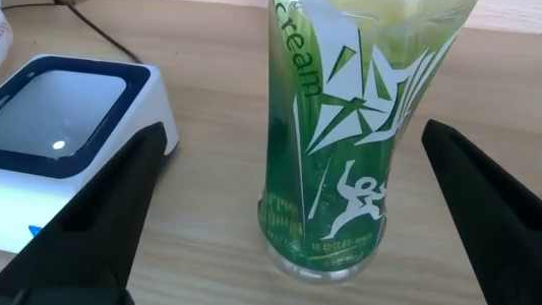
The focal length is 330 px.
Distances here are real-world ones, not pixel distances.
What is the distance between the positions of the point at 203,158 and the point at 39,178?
105 mm

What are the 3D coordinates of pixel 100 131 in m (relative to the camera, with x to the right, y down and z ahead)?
(-0.079, -0.010, 0.154)

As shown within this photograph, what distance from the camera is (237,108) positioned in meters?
0.270

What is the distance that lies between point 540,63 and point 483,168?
1.088 feet

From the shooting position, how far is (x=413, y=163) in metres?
0.226

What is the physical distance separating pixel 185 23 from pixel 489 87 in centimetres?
32.4

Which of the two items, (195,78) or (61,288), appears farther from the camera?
(195,78)

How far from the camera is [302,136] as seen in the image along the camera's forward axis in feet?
0.390

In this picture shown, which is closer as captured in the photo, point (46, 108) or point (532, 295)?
point (532, 295)

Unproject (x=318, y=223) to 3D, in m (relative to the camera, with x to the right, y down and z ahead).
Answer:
(0.020, 0.030, 0.142)

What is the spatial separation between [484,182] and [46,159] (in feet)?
0.536

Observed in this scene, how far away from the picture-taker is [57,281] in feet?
0.212

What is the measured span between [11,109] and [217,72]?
0.572 ft

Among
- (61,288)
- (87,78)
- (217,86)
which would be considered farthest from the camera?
(217,86)

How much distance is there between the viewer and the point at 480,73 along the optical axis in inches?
12.38

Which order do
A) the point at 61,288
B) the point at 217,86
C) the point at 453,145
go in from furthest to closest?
the point at 217,86 → the point at 453,145 → the point at 61,288

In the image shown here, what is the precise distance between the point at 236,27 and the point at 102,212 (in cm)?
33.9

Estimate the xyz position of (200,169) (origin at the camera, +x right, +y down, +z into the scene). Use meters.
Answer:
(-0.046, 0.011, 0.221)

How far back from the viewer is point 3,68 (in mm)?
318

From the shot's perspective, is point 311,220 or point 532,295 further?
point 311,220

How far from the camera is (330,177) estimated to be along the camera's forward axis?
0.126 metres

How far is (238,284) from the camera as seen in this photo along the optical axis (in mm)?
165

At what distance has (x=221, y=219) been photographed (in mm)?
192
